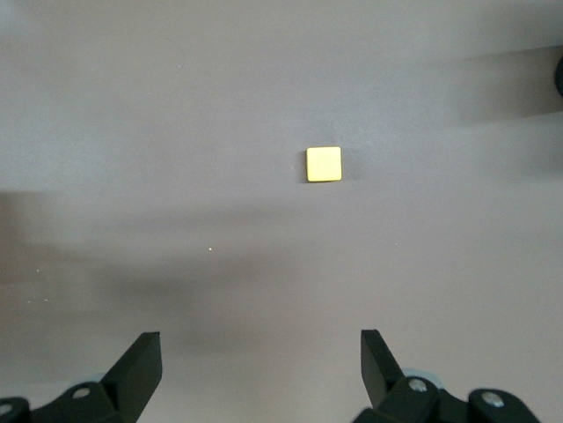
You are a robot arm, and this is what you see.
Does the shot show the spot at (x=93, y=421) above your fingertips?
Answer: no
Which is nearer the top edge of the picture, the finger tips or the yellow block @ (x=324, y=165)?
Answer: the yellow block @ (x=324, y=165)
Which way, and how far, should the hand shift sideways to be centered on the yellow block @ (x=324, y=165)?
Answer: right 7.4 cm
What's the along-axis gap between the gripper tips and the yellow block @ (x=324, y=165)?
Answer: around 35.2 cm
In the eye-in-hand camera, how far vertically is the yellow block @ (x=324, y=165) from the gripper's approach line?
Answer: up 9.0 cm
